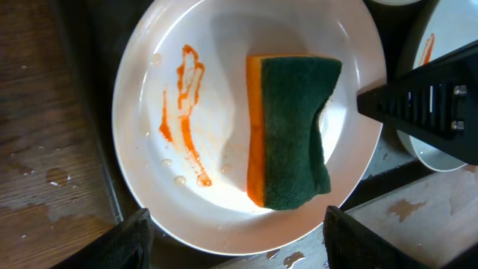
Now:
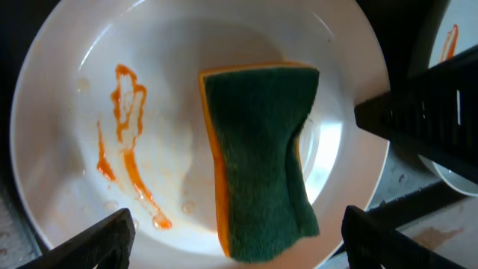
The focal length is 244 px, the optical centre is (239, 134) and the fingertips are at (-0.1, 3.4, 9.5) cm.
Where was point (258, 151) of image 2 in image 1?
[296, 121]
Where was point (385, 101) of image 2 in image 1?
[382, 91]
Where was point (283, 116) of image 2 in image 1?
[315, 95]
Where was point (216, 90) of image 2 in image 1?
[272, 70]
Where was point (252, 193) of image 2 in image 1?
[287, 154]
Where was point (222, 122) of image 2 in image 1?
[271, 96]
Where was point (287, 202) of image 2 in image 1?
[308, 164]
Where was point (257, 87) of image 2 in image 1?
[302, 69]
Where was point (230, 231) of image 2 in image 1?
[266, 185]
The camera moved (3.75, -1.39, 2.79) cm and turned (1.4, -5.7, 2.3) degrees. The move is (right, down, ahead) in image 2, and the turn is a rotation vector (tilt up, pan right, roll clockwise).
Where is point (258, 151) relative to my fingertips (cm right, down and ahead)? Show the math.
In image 1: (296, 121)
Lens distortion: small
Corrected for the turn = (296, 121) rotated by (-1.4, 5.7, -2.3) degrees = (322, 124)
Parallax in x = 322 - 258 = 64 px
Pixels from centre = 322 - 239 = 83 px
Depth = (focal length * move right - pixels from centre * move ahead) / parallax = (244 * 3.75 - 83 * 2.79) / 64 = (915 - 231.57) / 64 = 683.43 / 64 = 10.7 cm
Right of the camera = (x - centre x) * depth / focal length = (258 - 239) * 10.7 / 244 = 0.8 cm
Down from the camera = (y - centre y) * depth / focal length = (151 - 134) * 10.7 / 244 = 0.7 cm
From the fingertips = (right, down, depth) - fingertips = (0.8, 0.7, 10.7) - (-0.1, 3.4, 9.5) = (0.9, -2.7, 1.2) cm
Between the fingers? no
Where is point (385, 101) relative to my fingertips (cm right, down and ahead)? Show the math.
In image 1: (382, 91)
Lens distortion: small
Corrected for the turn = (382, 91) rotated by (-1.4, 5.7, -2.3) degrees = (414, 88)
Parallax in x = 414 - 385 = 29 px
Pixels from centre = 414 - 239 = 175 px
Depth = (focal length * move right - pixels from centre * move ahead) / parallax = (244 * 3.75 - 175 * 2.79) / 29 = (915 - 488.25) / 29 = 426.75 / 29 = 14.7 cm
Right of the camera = (x - centre x) * depth / focal length = (385 - 239) * 14.7 / 244 = 8.8 cm
Down from the camera = (y - centre y) * depth / focal length = (101 - 134) * 14.7 / 244 = -2.0 cm
From the fingertips = (right, down, depth) - fingertips = (8.8, -2.0, 14.7) - (-0.1, 3.4, 9.5) = (8.9, -5.4, 5.2) cm
Between the fingers? no
